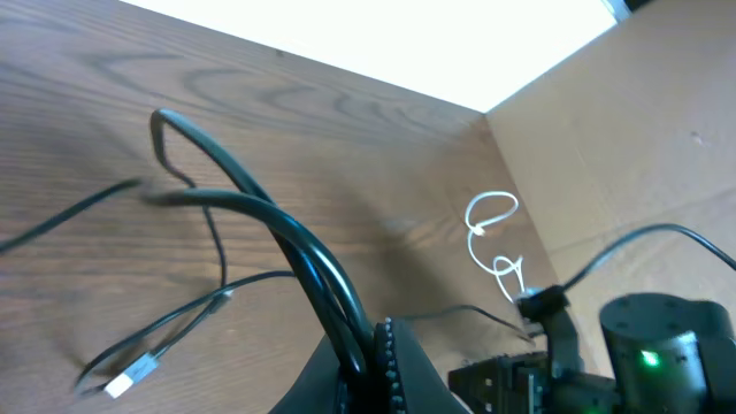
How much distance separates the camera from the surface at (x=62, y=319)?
Looks like 28.6 cm.
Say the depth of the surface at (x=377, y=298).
50.6 cm from the camera.
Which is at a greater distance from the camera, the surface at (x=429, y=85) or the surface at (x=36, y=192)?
The surface at (x=429, y=85) is deeper.
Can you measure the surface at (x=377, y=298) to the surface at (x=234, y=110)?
Around 30.9 cm, point to point.
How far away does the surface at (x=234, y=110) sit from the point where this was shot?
47.7 cm from the camera.
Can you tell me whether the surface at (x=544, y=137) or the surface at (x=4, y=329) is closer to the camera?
Pretty sure it's the surface at (x=4, y=329).
